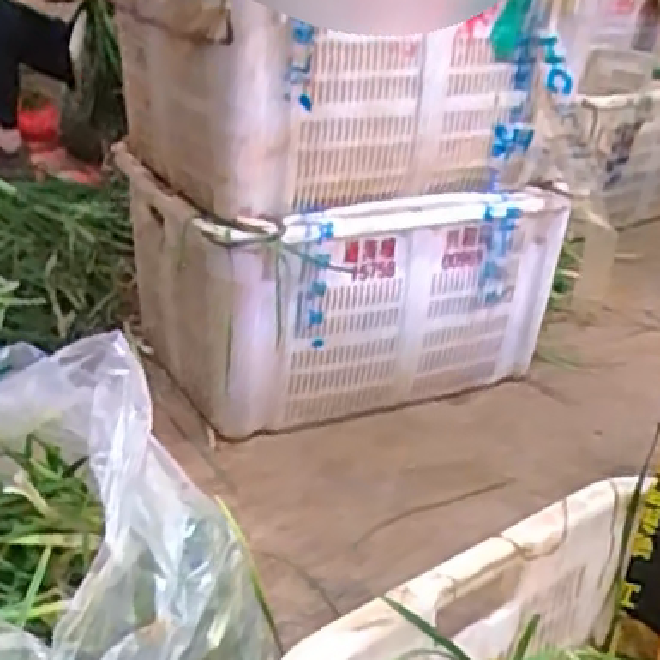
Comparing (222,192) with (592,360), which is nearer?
(222,192)

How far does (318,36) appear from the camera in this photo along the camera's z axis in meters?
1.37

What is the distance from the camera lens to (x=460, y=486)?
157.7cm

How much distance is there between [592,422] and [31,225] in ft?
3.90

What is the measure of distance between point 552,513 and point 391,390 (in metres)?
0.91

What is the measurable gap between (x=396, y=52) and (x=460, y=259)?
0.39 m

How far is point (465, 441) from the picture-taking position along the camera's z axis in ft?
5.83

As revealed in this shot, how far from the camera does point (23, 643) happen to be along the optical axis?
62.0 centimetres

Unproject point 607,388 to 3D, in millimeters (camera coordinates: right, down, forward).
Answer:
(518, 109, 1897)

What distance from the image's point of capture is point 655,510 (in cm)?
88.3

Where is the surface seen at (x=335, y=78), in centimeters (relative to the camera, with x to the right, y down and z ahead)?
(0.7, -35.1, 142.0)

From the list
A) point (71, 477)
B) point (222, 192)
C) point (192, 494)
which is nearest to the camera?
point (192, 494)

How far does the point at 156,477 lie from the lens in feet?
2.38

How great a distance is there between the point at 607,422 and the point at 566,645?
0.94 metres

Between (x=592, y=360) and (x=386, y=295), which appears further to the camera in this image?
(x=592, y=360)

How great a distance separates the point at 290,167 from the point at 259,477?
1.708 feet

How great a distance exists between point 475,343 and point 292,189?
1.690ft

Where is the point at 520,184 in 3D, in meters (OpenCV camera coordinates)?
(0.305, -0.234, 1.636)

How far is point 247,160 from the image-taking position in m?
1.40

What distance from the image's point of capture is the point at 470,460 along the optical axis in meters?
1.76

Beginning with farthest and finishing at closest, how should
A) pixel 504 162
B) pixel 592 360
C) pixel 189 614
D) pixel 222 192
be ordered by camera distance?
pixel 592 360, pixel 504 162, pixel 222 192, pixel 189 614

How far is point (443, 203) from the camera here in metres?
1.59

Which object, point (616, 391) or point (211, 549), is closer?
point (211, 549)
